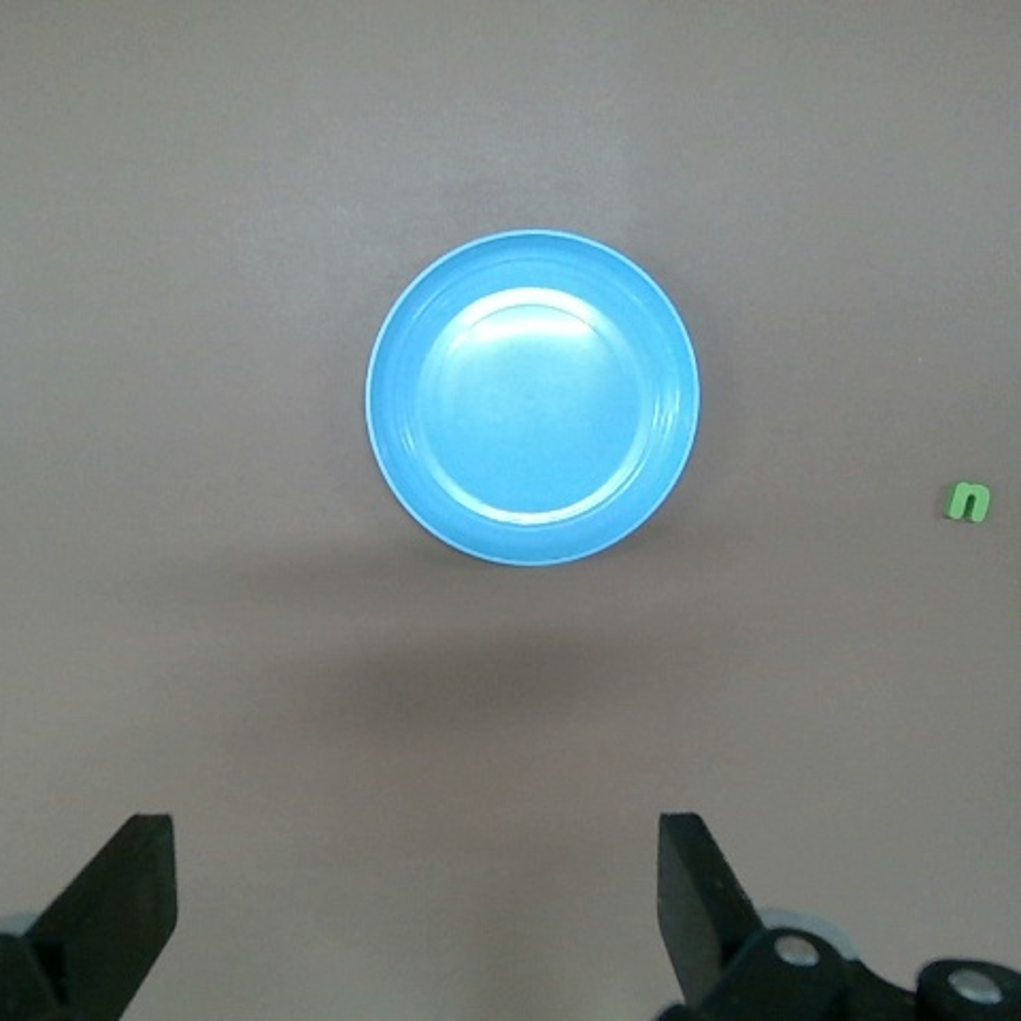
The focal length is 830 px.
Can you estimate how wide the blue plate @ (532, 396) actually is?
19.9 centimetres.
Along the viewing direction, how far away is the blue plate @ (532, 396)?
50.7 centimetres.
